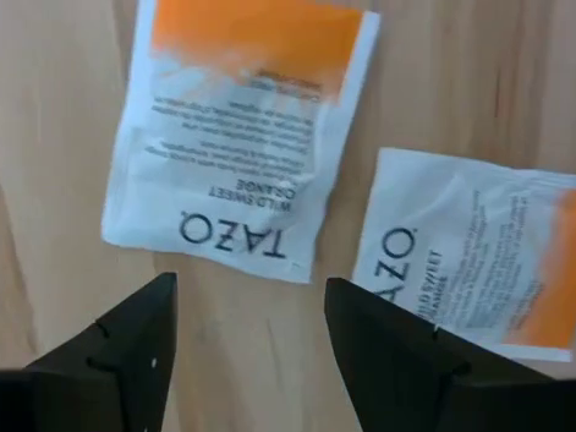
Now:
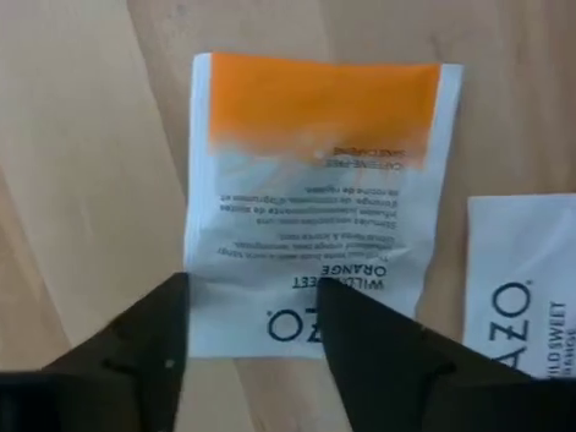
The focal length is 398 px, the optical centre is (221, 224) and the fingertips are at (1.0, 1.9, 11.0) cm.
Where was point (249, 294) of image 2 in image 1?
[167, 193]
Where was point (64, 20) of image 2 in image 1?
out of view
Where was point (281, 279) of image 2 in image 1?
[199, 185]
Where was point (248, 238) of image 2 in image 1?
[173, 139]
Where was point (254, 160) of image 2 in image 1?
[187, 68]
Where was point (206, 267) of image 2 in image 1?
[132, 163]
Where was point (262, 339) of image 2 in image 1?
[174, 237]
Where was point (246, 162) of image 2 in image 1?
[180, 68]
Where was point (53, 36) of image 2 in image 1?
out of view
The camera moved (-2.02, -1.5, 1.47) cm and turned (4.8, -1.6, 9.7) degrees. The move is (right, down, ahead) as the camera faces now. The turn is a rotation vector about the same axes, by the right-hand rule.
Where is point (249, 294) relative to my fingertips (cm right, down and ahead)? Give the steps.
Same point in image 1: (167, 193)
Lens distortion: small
Corrected for the turn = (167, 193) rotated by (-4.8, 1.6, -9.7) degrees = (177, 235)
Disparity in x = 177 − 249 = -72 px
Pixels from centre = 177 − 221 = -44 px
Depth = (focal length × move right − pixels from centre × move ahead) / disparity = (398 × (-2.02) − (-44) × 1.47) / (-72) = (-803.96 − (-64.68)) / (-72) = -739.28 / (-72) = 10.3 cm
Right of the camera = (x − centre x) × depth / focal length = (249 − 221) × 10.3 / 398 = 0.7 cm
Down from the camera = (y − centre y) × depth / focal length = (294 − 224) × 10.3 / 398 = 1.8 cm
From the fingertips = (right, down, depth) − fingertips = (0.7, 1.8, 10.3) − (1.0, 1.9, 11.0) = (-0.3, -0.1, -0.7) cm
Between the fingers? yes
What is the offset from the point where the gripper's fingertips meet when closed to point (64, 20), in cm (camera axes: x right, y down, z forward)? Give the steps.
Same point in image 1: out of view, so can't triangulate
Estimated depth ≈ 10.1 cm
Right of the camera = (x − centre x) × depth / focal length = (64 − 221) × 10.1 / 398 = -4.0 cm
Down from the camera = (y − centre y) × depth / focal length = (20 − 224) × 10.1 / 398 = -5.2 cm
From the fingertips = (right, down, depth) − fingertips = (-4.0, -5.2, 10.1) − (1.0, 1.9, 11.0) = (-5.0, -7.1, -0.9) cm
Between the fingers? no
